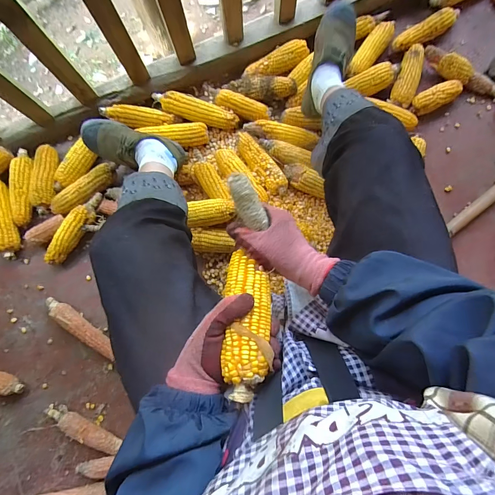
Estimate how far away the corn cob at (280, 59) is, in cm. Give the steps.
Opposite edges: (248, 75), (304, 39)
Actual size: about 17.9 cm
Apparent size = sqrt((304 - 248)^2 + (75 - 39)^2) = 67 px
Focal length: about 310 px
Distance = focal length * actual size / apparent size = 310 * 17.9 / 67 = 82.8 cm
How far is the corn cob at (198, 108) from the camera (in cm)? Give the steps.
Opposite edges: (157, 95), (238, 126)
Actual size: about 22.7 cm
Apparent size = sqrt((238 - 157)^2 + (126 - 95)^2) = 87 px
Distance = focal length * actual size / apparent size = 310 * 22.7 / 87 = 80.9 cm
